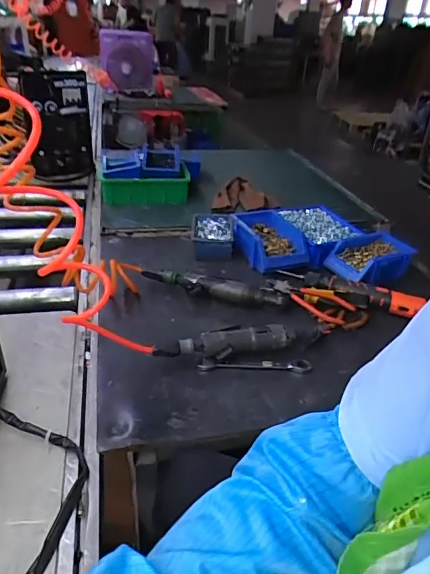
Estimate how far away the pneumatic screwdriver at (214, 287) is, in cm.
84.0
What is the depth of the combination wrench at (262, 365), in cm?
67.7
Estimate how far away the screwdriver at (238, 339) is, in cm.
70.5
